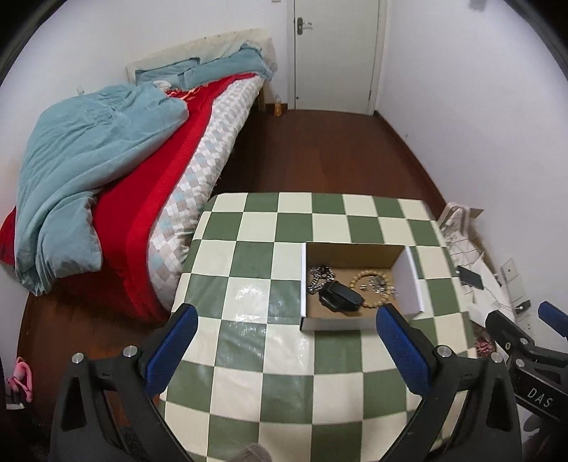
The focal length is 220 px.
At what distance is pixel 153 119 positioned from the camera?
0.555 metres

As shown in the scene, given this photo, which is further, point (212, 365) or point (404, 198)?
point (404, 198)

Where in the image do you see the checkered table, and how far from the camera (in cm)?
(284,373), 27.1 cm

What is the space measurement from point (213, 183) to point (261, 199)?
0.202 m

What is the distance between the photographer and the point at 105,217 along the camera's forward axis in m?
0.385

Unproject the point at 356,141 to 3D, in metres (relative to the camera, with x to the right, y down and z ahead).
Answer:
(0.558, -0.787, 1.539)

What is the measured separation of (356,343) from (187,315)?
279mm

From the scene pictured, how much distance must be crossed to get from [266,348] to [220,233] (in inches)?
9.49

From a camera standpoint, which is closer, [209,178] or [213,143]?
[209,178]

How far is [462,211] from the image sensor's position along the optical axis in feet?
2.115

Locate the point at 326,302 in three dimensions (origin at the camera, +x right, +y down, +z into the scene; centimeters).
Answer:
(6.3, 9.7, 32.8)

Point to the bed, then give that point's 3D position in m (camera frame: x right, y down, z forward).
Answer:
(107, 160), at (-0.496, -0.223, 0.420)

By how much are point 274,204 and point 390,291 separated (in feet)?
0.973

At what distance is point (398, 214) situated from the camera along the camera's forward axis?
45.6 centimetres

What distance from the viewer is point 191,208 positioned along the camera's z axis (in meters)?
0.491

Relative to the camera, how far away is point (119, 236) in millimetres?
360

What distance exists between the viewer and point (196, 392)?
0.807 ft

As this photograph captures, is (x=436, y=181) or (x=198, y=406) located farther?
(x=436, y=181)

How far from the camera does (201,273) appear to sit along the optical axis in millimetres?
372
